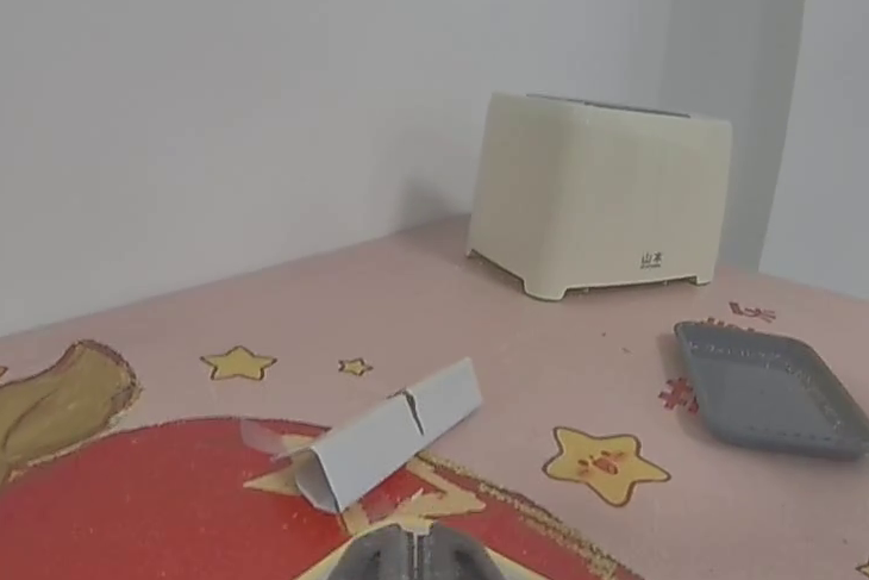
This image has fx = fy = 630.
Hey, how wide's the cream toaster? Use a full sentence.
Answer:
Edge to edge, the cream toaster spans 15.1 cm.
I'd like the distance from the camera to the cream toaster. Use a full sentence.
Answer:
The z-distance from the camera to the cream toaster is 48.7 cm.
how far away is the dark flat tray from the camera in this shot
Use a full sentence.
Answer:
The range from the camera to the dark flat tray is 31.5 cm.
